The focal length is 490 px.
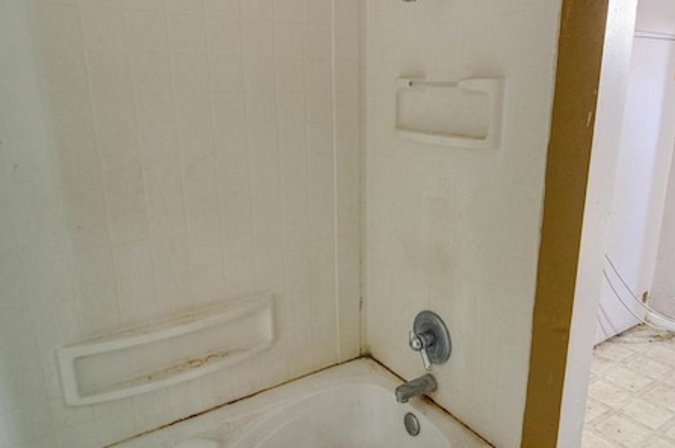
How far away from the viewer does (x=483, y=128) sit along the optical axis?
1206 millimetres

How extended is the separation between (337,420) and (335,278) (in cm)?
48

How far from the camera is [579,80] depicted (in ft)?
3.20

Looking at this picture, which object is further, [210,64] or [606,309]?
[606,309]

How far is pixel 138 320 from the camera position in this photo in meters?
1.37

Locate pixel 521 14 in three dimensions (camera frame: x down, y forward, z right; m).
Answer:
(-0.46, 1.08, 0.41)

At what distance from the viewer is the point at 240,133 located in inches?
55.8

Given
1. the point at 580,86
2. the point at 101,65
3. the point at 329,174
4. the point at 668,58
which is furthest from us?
the point at 668,58

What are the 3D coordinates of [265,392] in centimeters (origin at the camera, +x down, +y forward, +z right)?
(56, 163, -24)

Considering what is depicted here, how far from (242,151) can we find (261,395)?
0.80 metres

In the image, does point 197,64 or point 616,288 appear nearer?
point 197,64

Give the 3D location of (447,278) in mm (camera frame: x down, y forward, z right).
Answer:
(157, 1401, 320)

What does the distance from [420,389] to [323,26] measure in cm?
115

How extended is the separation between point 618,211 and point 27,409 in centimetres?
274

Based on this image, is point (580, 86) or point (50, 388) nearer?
point (580, 86)

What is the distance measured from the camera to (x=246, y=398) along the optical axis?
1.60m

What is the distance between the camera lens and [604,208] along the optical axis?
1041 millimetres

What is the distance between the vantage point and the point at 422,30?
1.35 metres

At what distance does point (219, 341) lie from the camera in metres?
1.51

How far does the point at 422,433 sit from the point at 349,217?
0.73m

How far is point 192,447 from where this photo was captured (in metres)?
1.40

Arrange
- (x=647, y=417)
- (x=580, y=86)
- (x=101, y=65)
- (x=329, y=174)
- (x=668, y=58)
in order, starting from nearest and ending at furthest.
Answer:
(x=580, y=86) → (x=101, y=65) → (x=329, y=174) → (x=647, y=417) → (x=668, y=58)

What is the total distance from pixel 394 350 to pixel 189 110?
1019 millimetres
